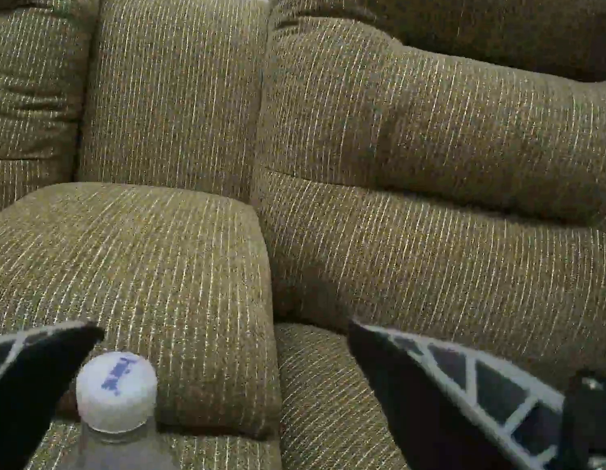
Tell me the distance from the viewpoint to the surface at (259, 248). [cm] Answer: Maybe 41.8 cm.
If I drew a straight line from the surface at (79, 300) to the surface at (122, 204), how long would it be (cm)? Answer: Straight line: 18.6 cm.
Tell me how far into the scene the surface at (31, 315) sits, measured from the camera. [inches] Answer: Estimated at 9.6 in.
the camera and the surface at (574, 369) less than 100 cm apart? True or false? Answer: True.
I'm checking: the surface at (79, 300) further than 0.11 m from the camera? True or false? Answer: True.
